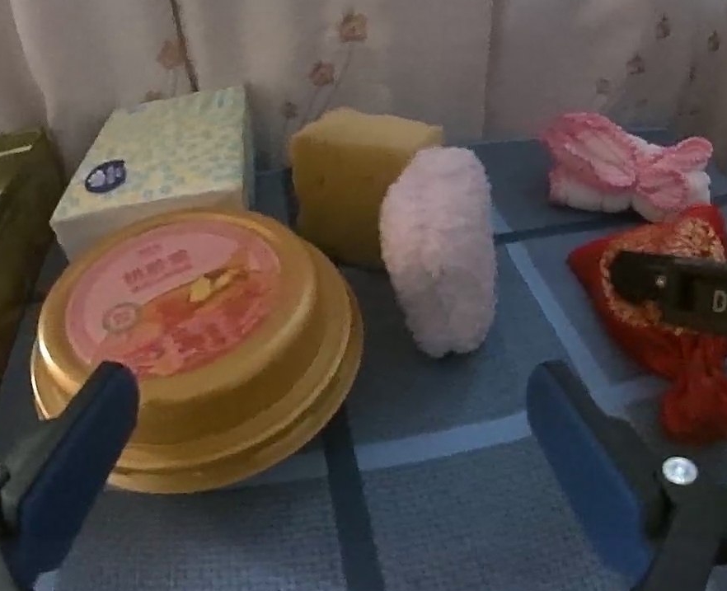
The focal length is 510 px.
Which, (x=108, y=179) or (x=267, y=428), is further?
(x=108, y=179)

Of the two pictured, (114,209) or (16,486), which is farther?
(114,209)

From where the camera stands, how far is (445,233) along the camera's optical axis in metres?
0.16

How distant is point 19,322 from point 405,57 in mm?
269

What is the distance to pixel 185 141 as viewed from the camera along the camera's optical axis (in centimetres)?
23.4

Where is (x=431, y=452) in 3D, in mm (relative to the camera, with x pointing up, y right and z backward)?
(-55, 24, -171)

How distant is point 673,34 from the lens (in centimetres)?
28.6

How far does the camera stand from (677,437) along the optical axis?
16.1 centimetres

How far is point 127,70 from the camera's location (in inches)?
10.46

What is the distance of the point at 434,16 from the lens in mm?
264

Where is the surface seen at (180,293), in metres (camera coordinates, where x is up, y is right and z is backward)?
(0.000, -0.059, -0.157)

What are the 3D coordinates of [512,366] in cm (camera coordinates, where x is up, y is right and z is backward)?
(-2.9, 6.0, -19.7)

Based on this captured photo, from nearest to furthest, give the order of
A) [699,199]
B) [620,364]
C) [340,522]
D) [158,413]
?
[158,413] < [340,522] < [620,364] < [699,199]

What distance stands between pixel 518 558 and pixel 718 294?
9.8 cm

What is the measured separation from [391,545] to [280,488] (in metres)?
0.04

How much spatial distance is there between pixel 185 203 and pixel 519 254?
6.34 inches

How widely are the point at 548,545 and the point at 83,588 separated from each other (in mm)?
150

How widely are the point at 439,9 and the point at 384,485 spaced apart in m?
0.25

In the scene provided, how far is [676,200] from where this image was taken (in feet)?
0.73

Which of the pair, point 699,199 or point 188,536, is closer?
point 188,536

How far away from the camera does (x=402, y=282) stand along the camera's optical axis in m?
0.17

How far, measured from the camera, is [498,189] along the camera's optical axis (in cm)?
28.8

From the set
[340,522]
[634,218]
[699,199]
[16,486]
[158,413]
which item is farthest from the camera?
[634,218]
